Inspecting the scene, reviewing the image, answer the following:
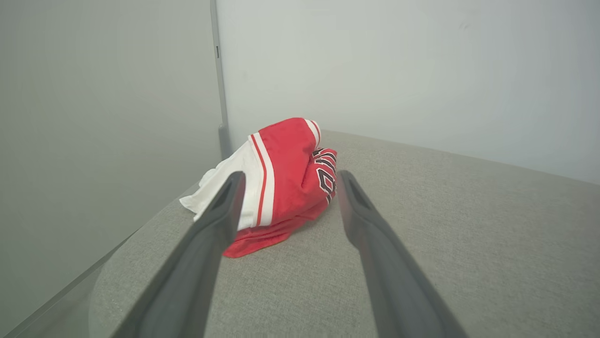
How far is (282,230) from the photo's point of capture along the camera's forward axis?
26.2 centimetres

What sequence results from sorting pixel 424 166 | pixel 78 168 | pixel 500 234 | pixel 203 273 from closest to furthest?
pixel 203 273, pixel 500 234, pixel 424 166, pixel 78 168

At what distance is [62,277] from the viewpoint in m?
0.522

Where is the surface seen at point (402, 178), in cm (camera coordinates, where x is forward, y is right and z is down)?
(37.0, 16.8, 2.6)

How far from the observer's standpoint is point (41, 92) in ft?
1.372

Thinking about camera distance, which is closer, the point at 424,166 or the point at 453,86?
the point at 424,166

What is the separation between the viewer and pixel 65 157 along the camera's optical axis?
1.580 feet

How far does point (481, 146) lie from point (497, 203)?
374 millimetres

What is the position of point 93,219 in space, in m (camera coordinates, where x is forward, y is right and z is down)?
(0.565, -0.518, 0.147)

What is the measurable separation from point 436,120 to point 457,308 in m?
0.545

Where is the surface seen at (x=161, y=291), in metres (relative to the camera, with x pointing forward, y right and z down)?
(0.056, -0.034, 0.032)

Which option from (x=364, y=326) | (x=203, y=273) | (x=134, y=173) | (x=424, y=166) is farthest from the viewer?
(x=134, y=173)

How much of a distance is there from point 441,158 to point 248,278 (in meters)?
0.411

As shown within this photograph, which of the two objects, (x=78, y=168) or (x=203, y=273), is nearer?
(x=203, y=273)

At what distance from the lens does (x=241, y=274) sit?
0.766 feet

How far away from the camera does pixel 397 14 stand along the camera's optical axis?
55.9cm

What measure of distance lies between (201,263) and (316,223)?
0.230 m

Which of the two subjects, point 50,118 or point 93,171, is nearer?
point 50,118

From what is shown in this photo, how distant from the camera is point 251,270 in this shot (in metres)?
0.238

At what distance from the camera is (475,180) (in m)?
0.370

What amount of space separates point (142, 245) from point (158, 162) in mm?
499

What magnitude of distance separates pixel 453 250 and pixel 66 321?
0.805 metres

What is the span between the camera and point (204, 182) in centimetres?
31.7
